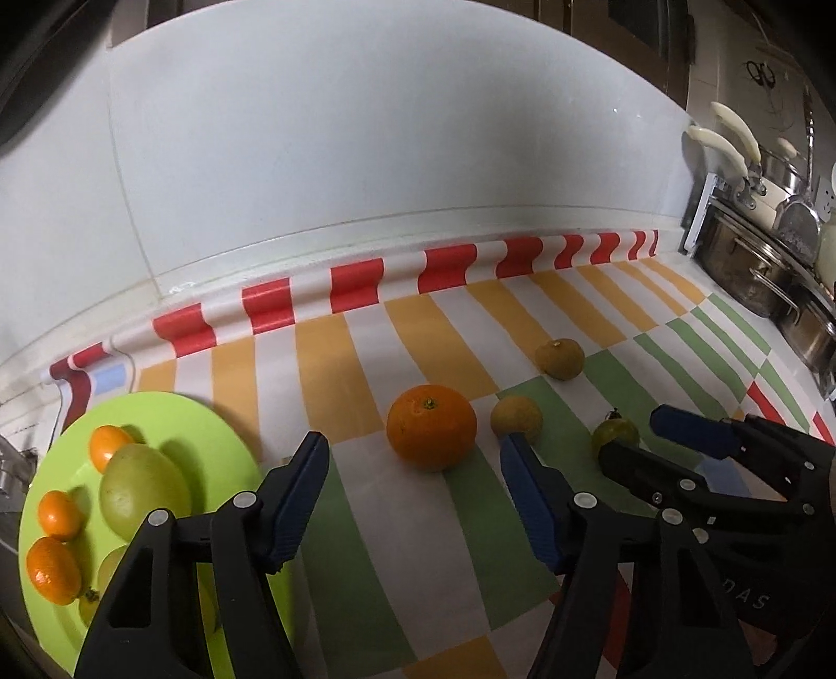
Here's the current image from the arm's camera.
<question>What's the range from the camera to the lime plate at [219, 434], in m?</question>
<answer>about 0.138 meters</answer>
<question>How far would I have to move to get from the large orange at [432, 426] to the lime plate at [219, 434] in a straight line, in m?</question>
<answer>about 0.108 meters</answer>
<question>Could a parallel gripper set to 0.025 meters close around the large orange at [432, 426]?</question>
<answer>nope</answer>
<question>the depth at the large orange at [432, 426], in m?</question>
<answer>about 0.136 meters</answer>
